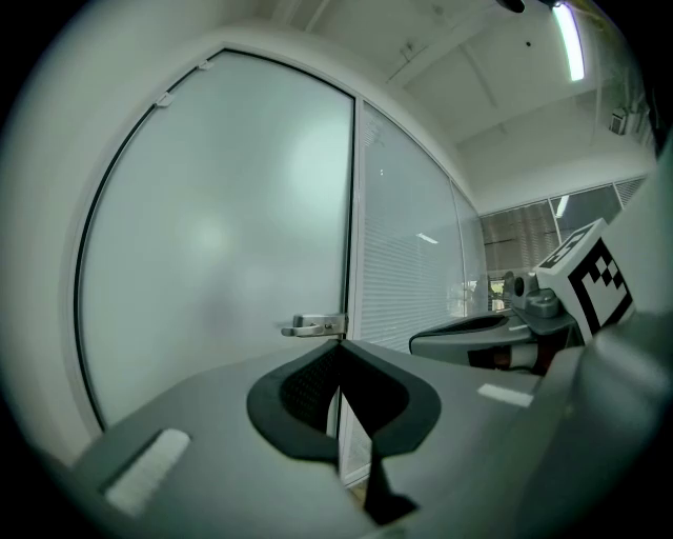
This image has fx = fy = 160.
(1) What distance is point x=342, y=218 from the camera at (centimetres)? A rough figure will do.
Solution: I'd estimate 58 cm.
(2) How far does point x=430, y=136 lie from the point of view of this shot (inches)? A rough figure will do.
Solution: 50 in.
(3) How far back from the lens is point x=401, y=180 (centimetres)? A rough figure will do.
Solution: Point x=401, y=180 sits about 78 cm away.
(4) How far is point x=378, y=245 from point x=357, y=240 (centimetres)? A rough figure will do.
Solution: They're about 11 cm apart.
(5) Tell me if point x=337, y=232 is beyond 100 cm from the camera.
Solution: Nope
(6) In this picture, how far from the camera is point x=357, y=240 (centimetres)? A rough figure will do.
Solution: The camera is 57 cm from point x=357, y=240.
